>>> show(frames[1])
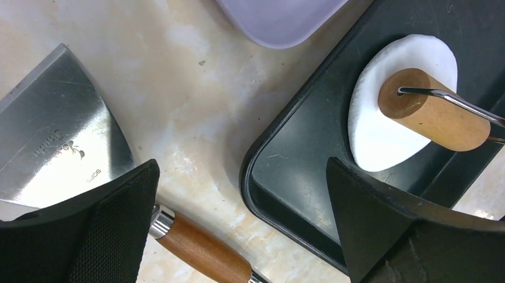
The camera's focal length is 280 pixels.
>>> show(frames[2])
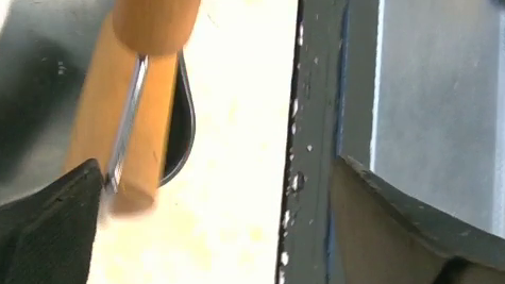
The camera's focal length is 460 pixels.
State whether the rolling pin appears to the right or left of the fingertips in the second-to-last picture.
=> right
